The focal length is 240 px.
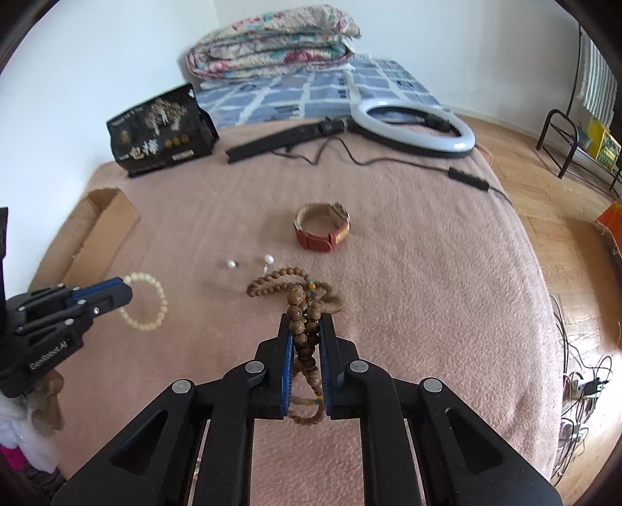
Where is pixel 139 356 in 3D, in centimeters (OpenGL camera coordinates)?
(-17.8, -10.4, -19.5)

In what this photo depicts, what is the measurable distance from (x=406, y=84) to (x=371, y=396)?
3.048ft

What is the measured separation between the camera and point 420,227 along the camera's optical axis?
0.247 meters

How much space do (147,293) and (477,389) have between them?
0.359 m

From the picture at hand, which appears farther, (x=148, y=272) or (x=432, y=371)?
(x=148, y=272)

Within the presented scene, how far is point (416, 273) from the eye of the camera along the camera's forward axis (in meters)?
0.216

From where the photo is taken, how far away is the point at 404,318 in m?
0.194

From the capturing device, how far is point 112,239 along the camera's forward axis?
0.274 metres

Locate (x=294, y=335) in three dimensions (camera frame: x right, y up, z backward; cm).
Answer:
(-0.5, -3.5, -10.6)

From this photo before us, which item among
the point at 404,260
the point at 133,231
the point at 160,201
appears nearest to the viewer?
the point at 404,260

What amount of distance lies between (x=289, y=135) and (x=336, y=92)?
14.49 inches

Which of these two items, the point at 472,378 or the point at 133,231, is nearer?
the point at 472,378

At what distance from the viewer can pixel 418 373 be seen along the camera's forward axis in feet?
0.541

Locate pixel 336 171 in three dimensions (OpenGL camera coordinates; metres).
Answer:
(0.043, 0.123, -0.319)

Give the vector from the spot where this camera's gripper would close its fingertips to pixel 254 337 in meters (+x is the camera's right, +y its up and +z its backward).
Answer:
(-0.046, -0.032, -0.071)

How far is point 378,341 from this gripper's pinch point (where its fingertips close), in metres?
0.088

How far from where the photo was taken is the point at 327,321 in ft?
0.360

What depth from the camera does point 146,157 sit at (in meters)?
0.377

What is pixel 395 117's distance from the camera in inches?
16.79

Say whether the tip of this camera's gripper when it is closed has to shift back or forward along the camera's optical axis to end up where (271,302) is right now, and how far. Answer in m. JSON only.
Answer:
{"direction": "forward", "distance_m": 0.088}

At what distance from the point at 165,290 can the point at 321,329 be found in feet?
0.712

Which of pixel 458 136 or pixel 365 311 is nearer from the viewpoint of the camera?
pixel 365 311

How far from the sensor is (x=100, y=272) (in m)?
0.256

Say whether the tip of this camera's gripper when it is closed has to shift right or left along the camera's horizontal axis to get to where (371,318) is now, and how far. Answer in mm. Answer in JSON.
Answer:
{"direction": "right", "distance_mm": 55}

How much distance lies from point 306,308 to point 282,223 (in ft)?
0.553

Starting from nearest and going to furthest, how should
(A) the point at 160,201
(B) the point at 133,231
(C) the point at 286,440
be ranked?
(C) the point at 286,440 < (B) the point at 133,231 < (A) the point at 160,201

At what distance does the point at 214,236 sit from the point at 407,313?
0.751 ft
